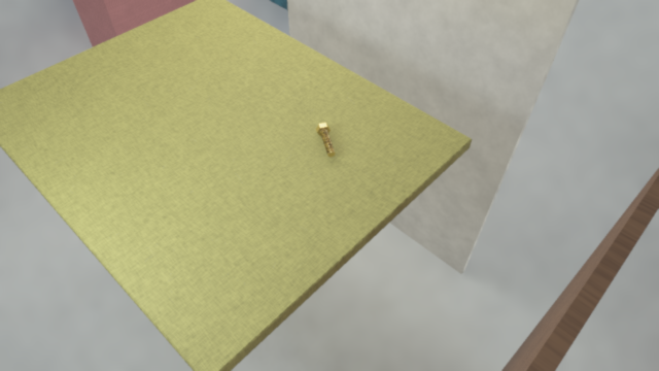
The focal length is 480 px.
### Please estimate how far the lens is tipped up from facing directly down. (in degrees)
~40 deg

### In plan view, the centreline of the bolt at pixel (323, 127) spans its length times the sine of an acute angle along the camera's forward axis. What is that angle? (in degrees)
~76 deg

